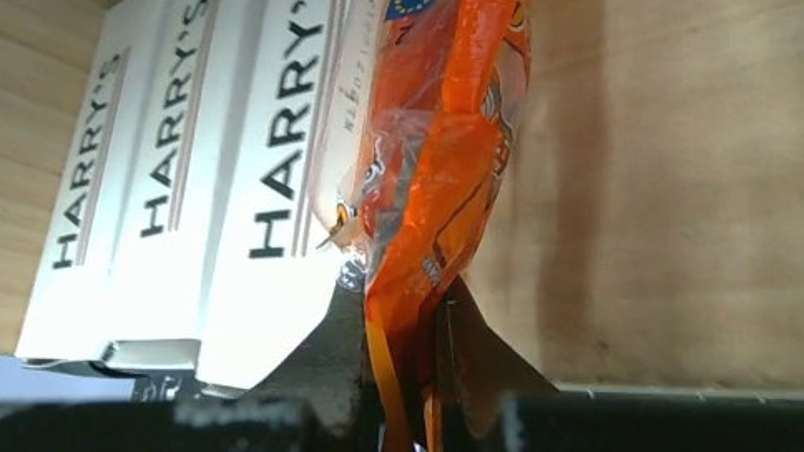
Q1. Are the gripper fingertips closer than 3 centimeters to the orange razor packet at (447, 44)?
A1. nope

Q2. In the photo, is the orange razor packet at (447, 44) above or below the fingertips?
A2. above

